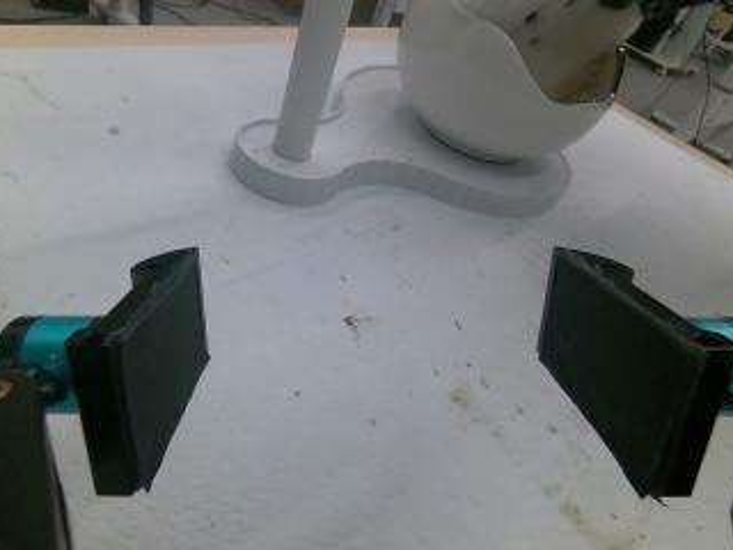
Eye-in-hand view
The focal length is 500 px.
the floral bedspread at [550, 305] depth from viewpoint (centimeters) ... floral bedspread not visible
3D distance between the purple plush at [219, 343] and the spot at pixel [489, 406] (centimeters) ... not in this picture
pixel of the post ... [310, 79]
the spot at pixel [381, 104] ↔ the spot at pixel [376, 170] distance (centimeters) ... 8.1
